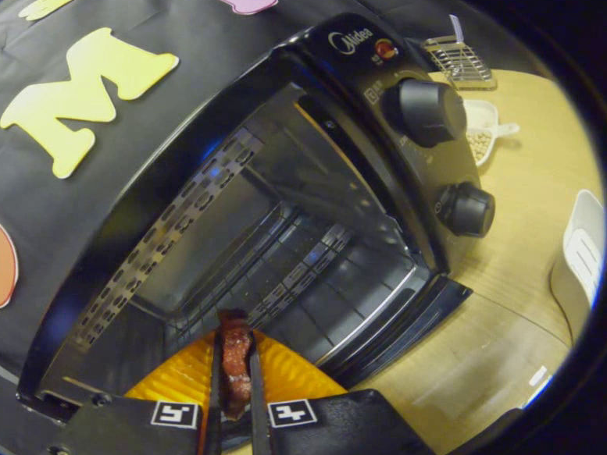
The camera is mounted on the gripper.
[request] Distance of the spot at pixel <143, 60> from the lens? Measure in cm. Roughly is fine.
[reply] 32 cm
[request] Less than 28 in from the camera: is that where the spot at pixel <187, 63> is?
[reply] Yes
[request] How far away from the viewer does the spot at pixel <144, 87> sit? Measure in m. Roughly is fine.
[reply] 0.34 m
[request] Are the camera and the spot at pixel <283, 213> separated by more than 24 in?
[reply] No
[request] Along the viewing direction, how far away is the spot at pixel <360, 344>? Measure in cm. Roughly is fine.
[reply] 14 cm
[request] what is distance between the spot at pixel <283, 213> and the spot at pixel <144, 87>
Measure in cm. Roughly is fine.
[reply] 40 cm
